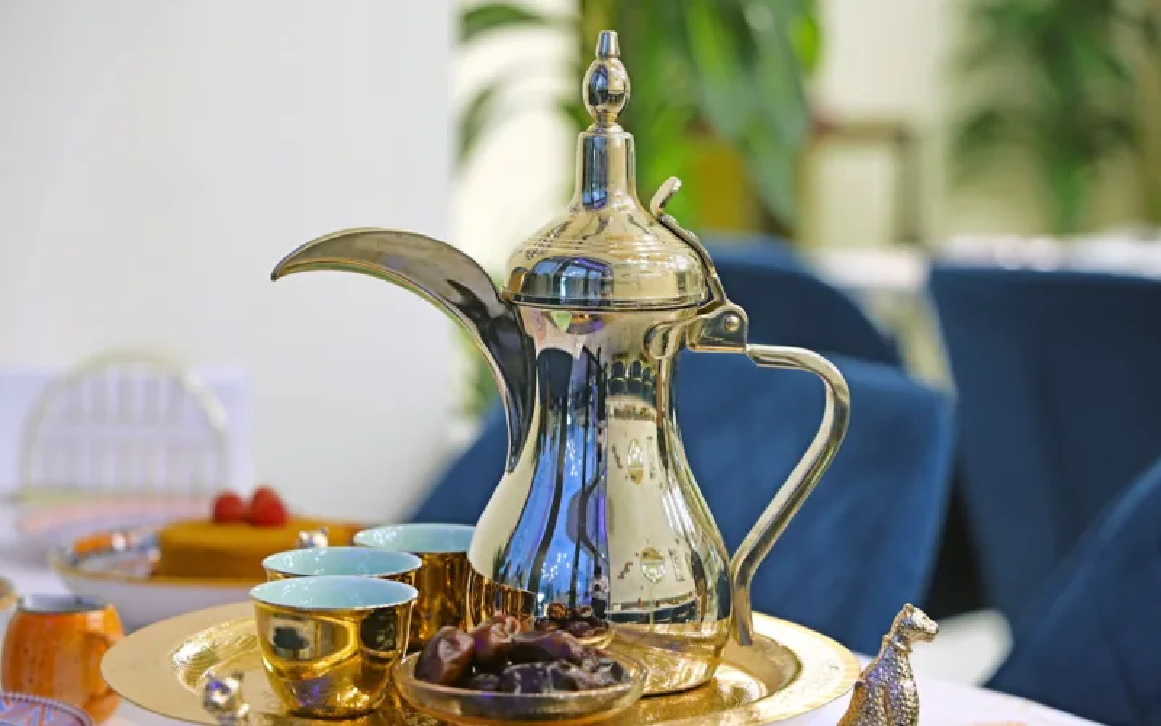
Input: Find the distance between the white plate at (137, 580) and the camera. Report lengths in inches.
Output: Approximately 50.9in.
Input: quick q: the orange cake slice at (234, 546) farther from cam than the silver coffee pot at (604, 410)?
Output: Yep.
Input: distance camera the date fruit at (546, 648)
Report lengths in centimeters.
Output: Approximately 97.8cm.
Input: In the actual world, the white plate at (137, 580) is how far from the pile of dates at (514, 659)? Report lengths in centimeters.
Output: Approximately 37.7cm.
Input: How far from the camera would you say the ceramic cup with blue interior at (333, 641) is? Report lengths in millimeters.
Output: Approximately 1008mm.
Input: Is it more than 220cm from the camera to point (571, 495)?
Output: Nope.
